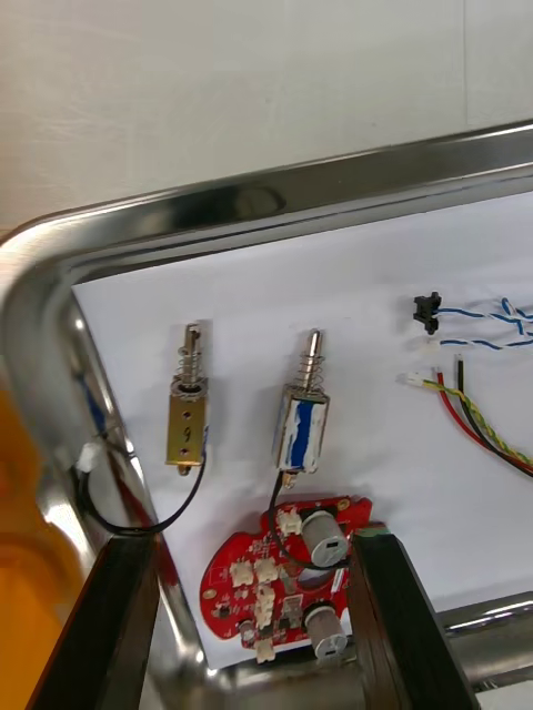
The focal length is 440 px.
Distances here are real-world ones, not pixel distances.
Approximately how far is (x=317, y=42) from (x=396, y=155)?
48 millimetres

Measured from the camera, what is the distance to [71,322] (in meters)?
0.15

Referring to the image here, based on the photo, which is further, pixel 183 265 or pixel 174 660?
pixel 174 660

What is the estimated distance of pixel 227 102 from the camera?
0.13 metres

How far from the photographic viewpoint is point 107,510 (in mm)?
165

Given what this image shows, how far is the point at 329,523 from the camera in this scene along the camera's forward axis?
176mm

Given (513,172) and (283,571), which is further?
(283,571)

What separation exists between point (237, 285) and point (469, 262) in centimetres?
8.7

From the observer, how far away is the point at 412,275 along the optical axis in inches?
6.30

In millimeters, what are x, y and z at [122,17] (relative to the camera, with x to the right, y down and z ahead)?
(-38, -93, 123)

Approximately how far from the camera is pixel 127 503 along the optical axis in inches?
6.89

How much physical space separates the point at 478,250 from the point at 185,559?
0.584 ft

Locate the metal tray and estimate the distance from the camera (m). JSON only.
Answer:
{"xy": [278, 205], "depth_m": 0.117}

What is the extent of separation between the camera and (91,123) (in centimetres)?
13.2

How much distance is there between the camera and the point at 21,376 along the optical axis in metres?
0.13

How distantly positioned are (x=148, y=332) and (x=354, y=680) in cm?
20.5

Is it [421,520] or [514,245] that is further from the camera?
[421,520]

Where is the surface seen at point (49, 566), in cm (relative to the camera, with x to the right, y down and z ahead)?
(-8.9, 9.6, 18.6)
